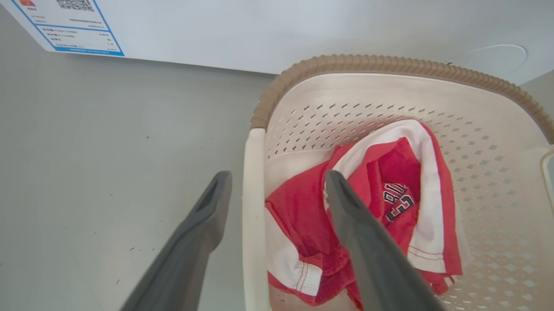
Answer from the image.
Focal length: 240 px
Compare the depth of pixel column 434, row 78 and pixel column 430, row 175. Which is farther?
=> Pixel column 430, row 175
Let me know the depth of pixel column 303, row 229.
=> 0.228 m
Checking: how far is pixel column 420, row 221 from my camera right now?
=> 0.227 m
